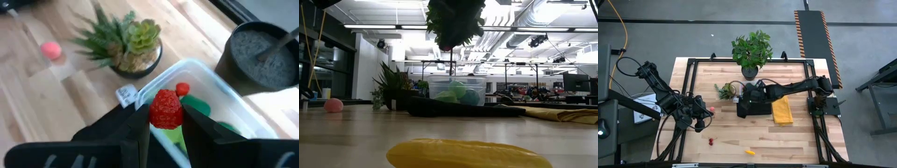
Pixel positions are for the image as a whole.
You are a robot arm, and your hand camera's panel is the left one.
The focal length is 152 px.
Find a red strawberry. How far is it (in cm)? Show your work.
Pixel: (164, 109)
Opposite edges: (166, 89), (166, 129)
Size in pixels = 129 - 89 = 40 px
Physical size: about 2.7 cm
Depth = focal length * physical size / size in pixels = 152 * 2.7 / 40 = 10.3 cm
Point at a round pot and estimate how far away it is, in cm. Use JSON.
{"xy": [139, 73], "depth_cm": 24.8}
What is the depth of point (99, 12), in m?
0.214
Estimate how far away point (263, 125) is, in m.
0.200
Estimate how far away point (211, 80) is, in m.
0.227
